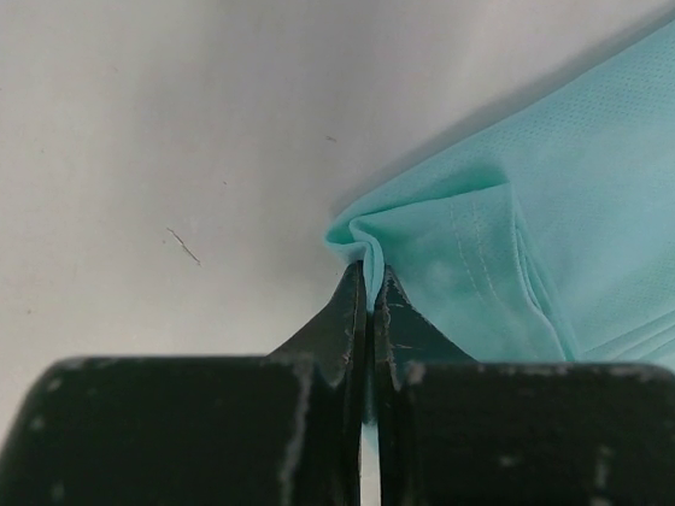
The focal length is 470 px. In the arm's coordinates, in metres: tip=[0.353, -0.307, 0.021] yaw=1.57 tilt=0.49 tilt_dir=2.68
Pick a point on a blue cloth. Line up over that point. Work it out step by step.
Blue cloth: pixel (585, 229)
Where the gripper would land: (363, 259)
Gap right in the picture ≈ 0.078 m
Gap up in the picture ≈ 0.006 m
Picture right, in the arm's axes = (cos(yaw), sin(yaw)) = (cos(1.57), sin(1.57)) = (0.001, 1.000)
Picture up, in the arm's axes = (-sin(yaw), cos(yaw)) = (-1.000, 0.001)
Move = gap right × picture right + gap up × picture up = 0.078 × (0.001, 1.000) + 0.006 × (-1.000, 0.001) = (-0.006, 0.078) m
New position = tip + move = (0.353, -0.307) + (-0.006, 0.078) = (0.347, -0.229) m
Length of the move = √((-0.006)² + 0.078²) = 0.078 m
Lined up before moving (within 0.02 m)? 0.078 ≥ 0.02, so no
